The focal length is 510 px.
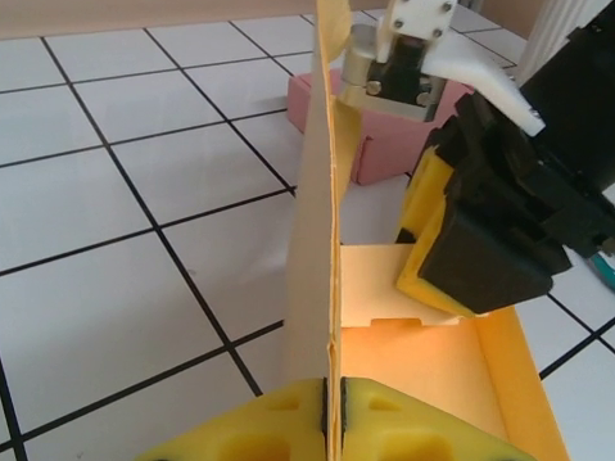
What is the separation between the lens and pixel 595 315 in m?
0.32

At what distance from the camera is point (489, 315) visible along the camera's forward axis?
0.27 metres

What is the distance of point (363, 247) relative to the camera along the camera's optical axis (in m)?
0.26

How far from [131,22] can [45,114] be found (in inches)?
8.30

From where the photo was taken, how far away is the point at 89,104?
41.8 centimetres

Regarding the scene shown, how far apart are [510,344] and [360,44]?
167 mm

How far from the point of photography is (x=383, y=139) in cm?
36.8

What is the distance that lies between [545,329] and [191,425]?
212 millimetres

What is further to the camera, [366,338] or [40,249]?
[40,249]

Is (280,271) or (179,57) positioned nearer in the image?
(280,271)

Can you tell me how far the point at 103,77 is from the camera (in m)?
0.45

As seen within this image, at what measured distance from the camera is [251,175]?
1.240 feet

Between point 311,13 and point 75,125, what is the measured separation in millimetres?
399

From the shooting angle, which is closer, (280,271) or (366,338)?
(366,338)

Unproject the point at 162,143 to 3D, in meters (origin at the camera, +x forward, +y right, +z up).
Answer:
(0.393, -0.111, 0.067)

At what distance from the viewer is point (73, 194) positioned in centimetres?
33.8

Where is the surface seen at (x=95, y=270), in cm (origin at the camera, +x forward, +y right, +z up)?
(29.4, -12.0, -2.3)

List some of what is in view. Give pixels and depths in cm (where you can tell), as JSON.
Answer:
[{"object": "upright side wall", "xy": [320, 203]}, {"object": "box floor", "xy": [433, 346], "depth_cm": 27.1}]
